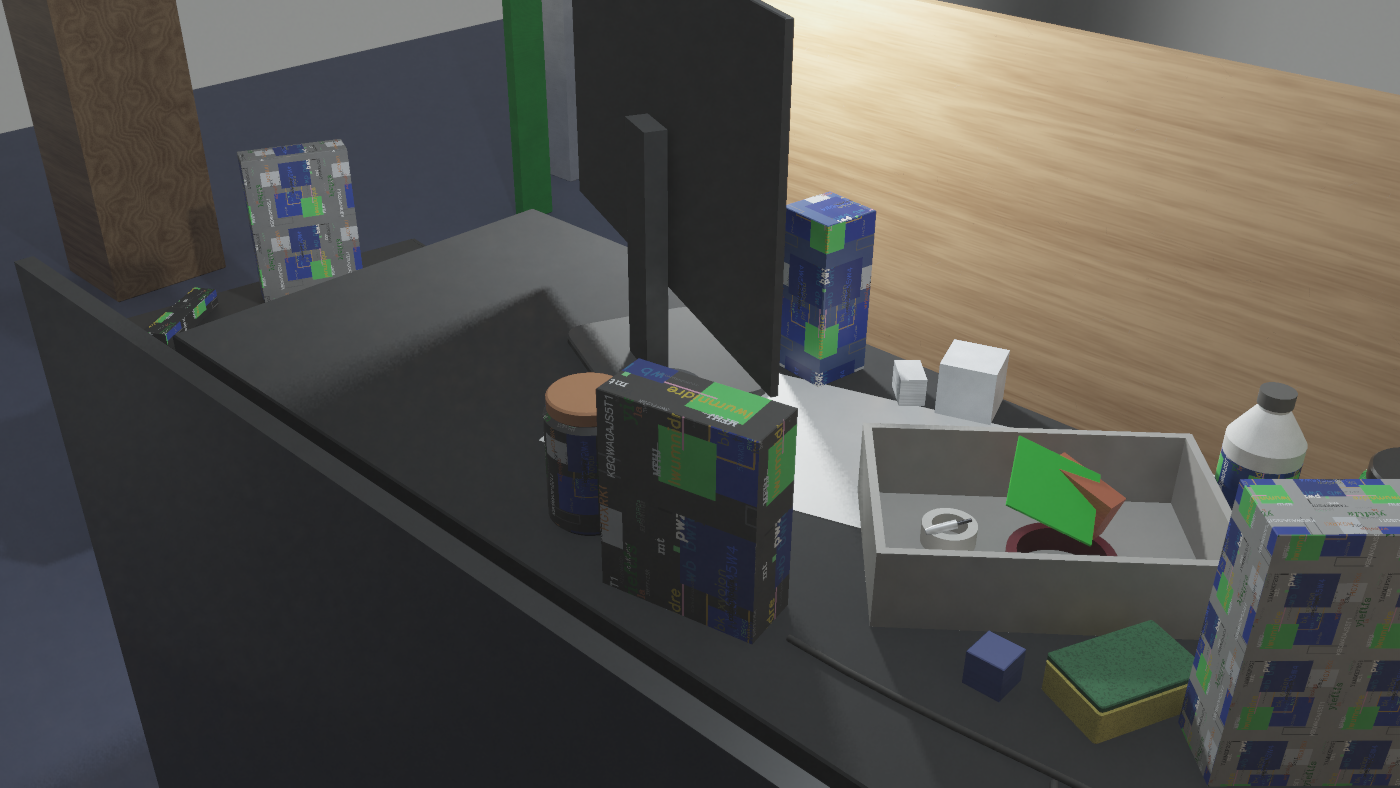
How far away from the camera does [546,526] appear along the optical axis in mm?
1198

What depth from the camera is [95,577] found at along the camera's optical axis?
2.546 meters

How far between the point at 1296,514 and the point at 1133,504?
1.278 feet

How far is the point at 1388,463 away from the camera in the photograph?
3.466 feet

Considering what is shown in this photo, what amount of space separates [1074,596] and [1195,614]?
0.325ft

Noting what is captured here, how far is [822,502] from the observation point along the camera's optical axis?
1234mm

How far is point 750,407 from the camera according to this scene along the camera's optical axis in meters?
1.006

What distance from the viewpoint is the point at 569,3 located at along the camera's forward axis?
4.127 metres

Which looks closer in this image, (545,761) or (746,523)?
(545,761)

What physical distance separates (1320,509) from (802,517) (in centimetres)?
47.9

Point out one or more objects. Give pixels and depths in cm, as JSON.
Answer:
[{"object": "plug", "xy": [945, 526], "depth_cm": 114.9}, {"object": "block", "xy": [993, 666], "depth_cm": 99.3}]

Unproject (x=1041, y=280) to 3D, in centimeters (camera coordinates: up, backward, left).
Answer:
(15.0, -174.0, -45.2)

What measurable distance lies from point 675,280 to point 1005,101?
580mm

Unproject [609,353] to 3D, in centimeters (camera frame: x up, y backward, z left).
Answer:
(4.5, -146.6, 10.1)

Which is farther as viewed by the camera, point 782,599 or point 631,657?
point 782,599

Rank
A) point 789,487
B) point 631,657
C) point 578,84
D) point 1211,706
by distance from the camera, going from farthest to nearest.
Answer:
point 578,84, point 789,487, point 1211,706, point 631,657

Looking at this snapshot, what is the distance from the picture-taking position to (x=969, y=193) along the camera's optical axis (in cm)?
176.9

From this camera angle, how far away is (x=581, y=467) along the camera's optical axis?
1.142m
